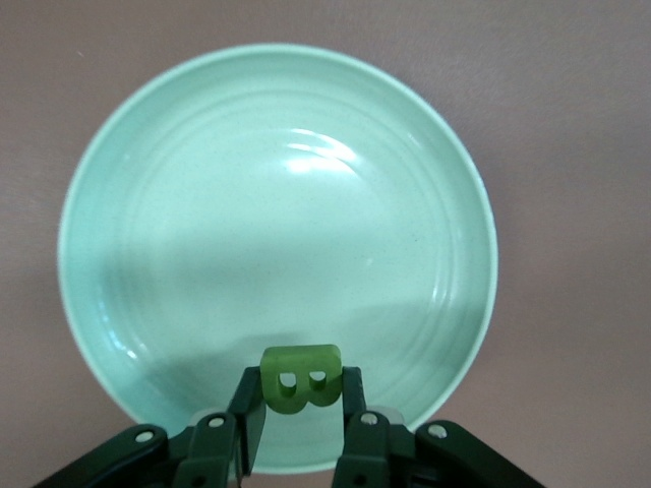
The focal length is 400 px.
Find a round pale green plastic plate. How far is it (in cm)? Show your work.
Position in the image: (275, 195)
Edge pixels: (59, 244), (494, 231)
Size in pixels = √((494 - 59)² + (244 - 231)²) = 435 px
Physical size ≈ 19.2 cm
Distance = focal length · physical size / size in pixels = 400 · 19.2 / 435 = 17.7 cm
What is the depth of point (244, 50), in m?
0.161
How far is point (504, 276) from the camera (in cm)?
20.5
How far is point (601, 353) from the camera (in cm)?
21.1
